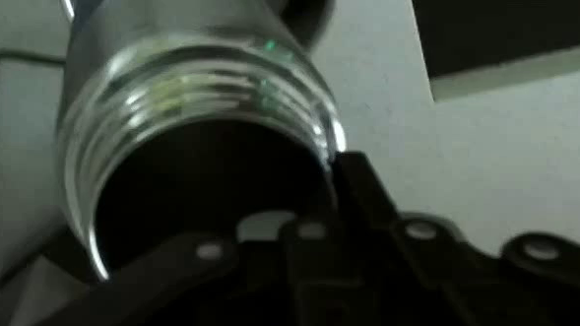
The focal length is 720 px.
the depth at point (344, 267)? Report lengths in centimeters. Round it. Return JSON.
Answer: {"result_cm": 12}
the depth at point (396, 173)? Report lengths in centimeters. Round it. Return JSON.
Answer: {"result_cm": 66}
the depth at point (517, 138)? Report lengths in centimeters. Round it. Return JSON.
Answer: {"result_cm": 64}
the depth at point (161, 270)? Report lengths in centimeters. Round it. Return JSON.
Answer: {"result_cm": 11}
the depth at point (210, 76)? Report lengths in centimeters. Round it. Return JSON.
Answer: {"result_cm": 16}
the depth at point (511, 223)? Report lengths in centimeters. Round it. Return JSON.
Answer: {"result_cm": 70}
